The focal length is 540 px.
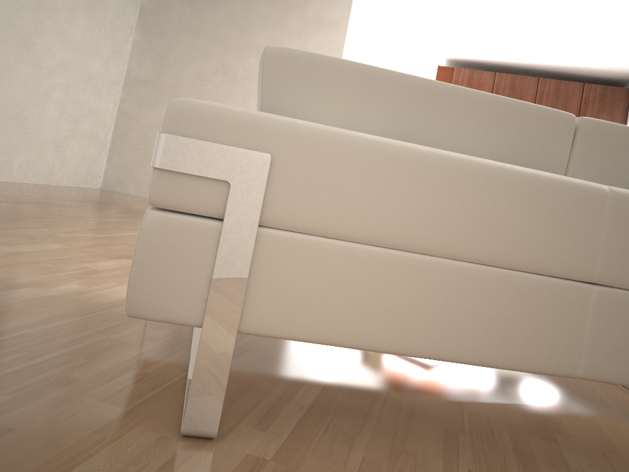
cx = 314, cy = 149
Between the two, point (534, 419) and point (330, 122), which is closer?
point (330, 122)

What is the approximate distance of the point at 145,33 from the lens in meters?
6.20

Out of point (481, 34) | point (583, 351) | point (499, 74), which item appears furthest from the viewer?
point (499, 74)

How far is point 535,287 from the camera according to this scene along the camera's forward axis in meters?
1.05

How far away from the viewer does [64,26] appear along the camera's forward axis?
204 inches

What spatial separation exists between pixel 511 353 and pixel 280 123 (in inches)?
24.5

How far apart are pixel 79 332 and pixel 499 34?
649 cm

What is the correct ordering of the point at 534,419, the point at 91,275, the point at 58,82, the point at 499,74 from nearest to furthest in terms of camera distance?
the point at 534,419
the point at 91,275
the point at 58,82
the point at 499,74

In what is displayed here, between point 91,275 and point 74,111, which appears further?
point 74,111

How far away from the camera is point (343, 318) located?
973 mm

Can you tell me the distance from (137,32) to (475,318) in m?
5.96

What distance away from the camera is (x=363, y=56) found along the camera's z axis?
663cm

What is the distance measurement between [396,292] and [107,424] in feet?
1.80

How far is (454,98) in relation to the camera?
1.17 m

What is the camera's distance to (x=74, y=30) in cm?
532

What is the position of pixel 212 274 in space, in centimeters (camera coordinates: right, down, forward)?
(-18, 22, 93)

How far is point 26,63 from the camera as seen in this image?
15.8 feet

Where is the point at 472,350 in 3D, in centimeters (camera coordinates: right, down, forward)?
(30, 38, 102)

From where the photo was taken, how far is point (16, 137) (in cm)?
485

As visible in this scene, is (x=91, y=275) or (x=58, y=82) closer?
(x=91, y=275)

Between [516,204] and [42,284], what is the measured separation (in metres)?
1.45

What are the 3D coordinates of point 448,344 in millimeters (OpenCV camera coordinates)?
(252, 365, 1009)

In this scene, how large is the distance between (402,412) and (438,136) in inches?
24.7
